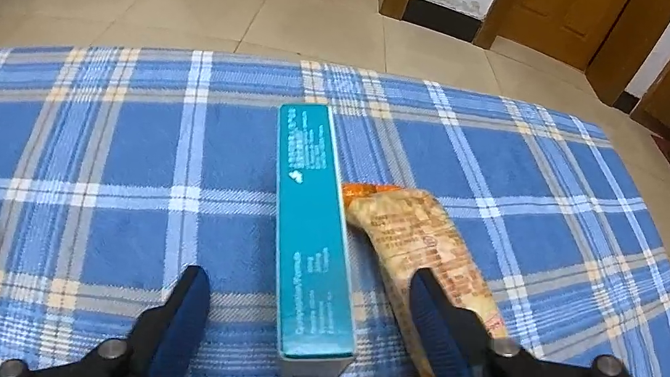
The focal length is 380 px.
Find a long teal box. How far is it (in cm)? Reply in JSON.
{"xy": [316, 344], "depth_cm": 8.4}
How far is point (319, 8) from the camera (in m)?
1.463
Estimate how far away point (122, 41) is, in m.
1.119
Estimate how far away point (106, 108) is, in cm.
18.1
